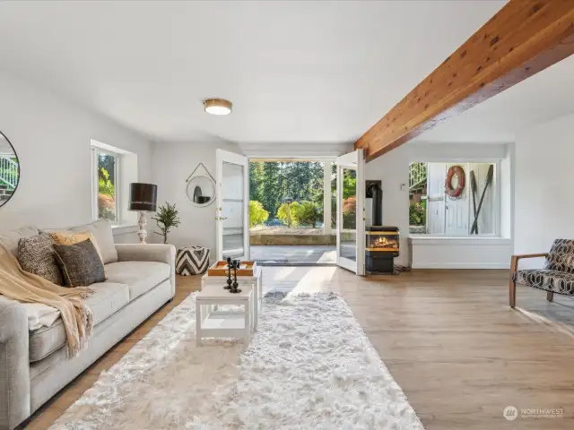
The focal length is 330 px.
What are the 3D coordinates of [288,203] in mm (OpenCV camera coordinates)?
(46, -386, 11367)

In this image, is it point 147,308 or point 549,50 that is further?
point 147,308

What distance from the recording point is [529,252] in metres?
4.78

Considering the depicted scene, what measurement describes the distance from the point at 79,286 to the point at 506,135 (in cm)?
615

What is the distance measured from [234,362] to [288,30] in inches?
89.1

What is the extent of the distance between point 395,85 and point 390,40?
2.97ft

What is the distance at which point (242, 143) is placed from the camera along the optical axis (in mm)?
6000

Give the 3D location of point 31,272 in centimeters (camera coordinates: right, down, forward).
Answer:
(-181, 41, 234)

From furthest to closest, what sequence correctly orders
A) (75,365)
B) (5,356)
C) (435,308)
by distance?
(435,308) > (75,365) > (5,356)

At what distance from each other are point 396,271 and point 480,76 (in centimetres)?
393

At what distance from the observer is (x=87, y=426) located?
5.33 feet

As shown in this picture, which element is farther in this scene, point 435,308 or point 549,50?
point 435,308

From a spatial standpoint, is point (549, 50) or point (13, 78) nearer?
point (549, 50)

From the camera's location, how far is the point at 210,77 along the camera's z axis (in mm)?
2967

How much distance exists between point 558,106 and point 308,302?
3641mm

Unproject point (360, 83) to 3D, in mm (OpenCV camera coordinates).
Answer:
(685, -1232, 3098)

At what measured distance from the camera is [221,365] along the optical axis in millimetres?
2230

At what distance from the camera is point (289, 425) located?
5.36ft

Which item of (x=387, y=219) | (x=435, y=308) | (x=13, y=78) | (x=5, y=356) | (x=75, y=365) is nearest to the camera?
(x=5, y=356)

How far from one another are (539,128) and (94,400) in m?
5.82

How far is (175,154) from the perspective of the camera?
6.04 m

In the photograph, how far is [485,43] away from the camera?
2.10m

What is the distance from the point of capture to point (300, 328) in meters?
2.89
